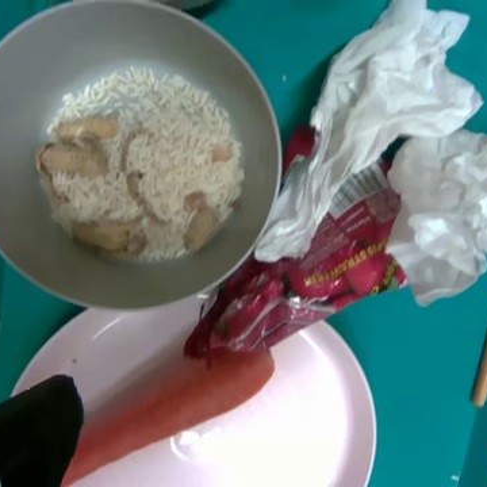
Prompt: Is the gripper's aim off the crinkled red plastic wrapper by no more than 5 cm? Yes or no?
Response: yes

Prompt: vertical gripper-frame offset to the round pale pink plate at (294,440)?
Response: 13.6 cm down

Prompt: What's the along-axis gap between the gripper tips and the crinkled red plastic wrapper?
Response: 8.4 cm

